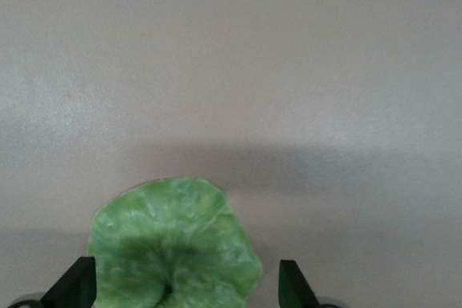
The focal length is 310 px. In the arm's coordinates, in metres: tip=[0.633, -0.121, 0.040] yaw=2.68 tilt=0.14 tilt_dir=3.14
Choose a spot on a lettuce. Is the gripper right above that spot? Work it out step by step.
Lettuce: pixel (173, 257)
Where the gripper would land: (184, 253)
Offset right in the picture ≈ -0.008 m
Offset up in the picture ≈ -0.003 m
Picture right, in the arm's axes = (cos(yaw), sin(yaw)) = (cos(2.68), sin(2.68)) = (-0.895, 0.445)
Picture up, in the arm's axes = (-sin(yaw), cos(yaw)) = (-0.445, -0.895)
Move = offset right × picture right + offset up × picture up = -0.008 × (-0.895, 0.445) + (-0.003) × (-0.445, -0.895) = (0.008, -0.001) m
Goal = tip + move = (0.633, -0.121) + (0.008, -0.001) = (0.641, -0.122) m
Distance to move = √(0.008² + (-0.001)²) = 0.008 m
Lined up (within 0.02 m)? 0.008 < 0.02, so yes
